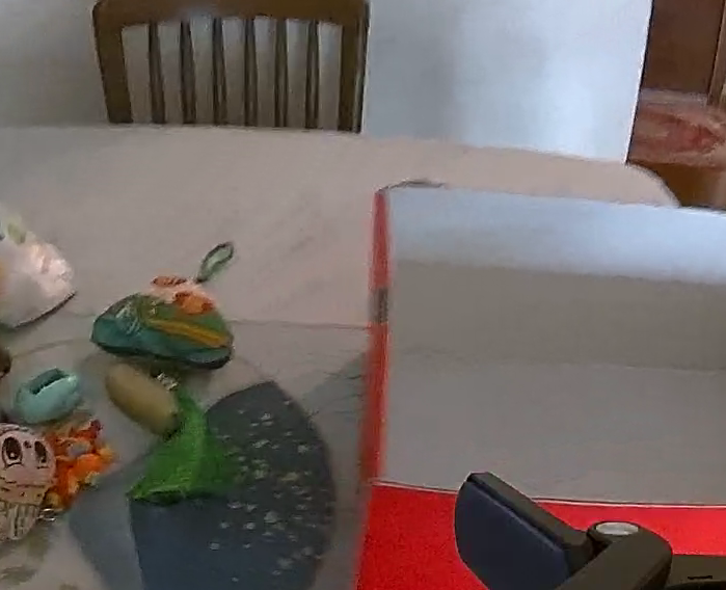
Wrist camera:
In this picture, how far from the camera is the wooden chair at [231, 51]?
[A] 127.2 centimetres [B] 382.8 centimetres [C] 220.7 centimetres
[A]
In this picture, how far from the camera is the white plastic bag at [10, 269]?
[A] 24.9 centimetres [B] 45.5 centimetres [C] 13.7 centimetres
[B]
In this picture, how far from the camera is the teal embroidered pouch at [163, 328]?
[A] 42.9 centimetres [B] 94.4 centimetres
[A]
In this picture, how far from the camera is the green tassel at [187, 461]?
[A] 38.4 centimetres [B] 56.2 centimetres [C] 82.1 centimetres [D] 120.1 centimetres
[A]
